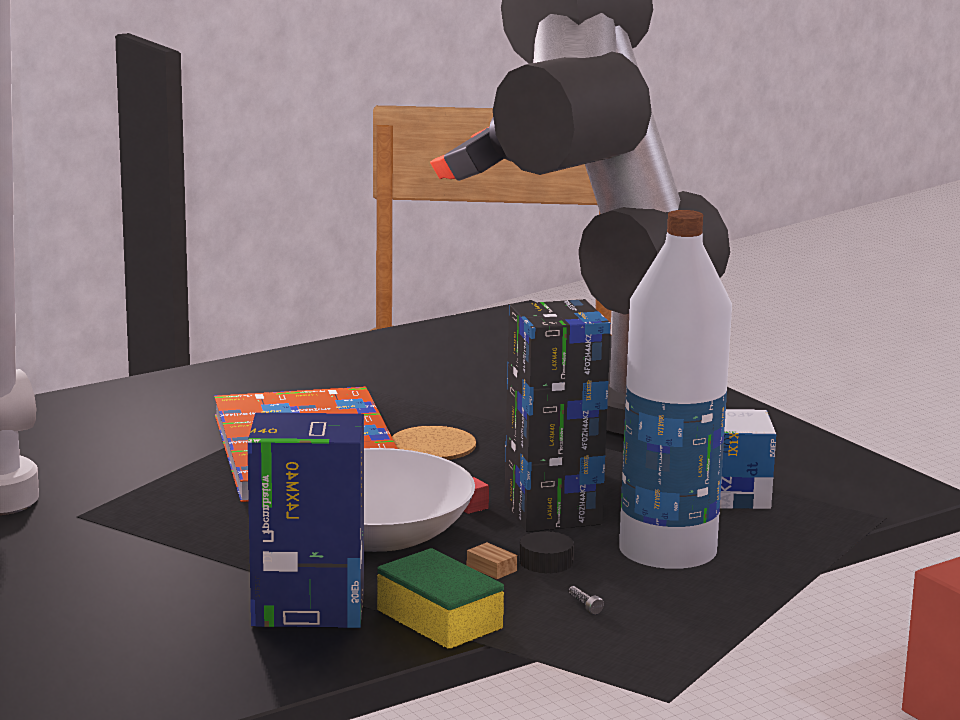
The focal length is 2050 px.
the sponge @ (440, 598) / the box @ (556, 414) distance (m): 0.26
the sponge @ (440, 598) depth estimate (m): 1.65
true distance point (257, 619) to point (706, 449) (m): 0.41
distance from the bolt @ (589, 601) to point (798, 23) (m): 4.32
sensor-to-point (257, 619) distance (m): 1.68
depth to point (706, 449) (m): 1.77
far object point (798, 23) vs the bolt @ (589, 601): point (798, 23)
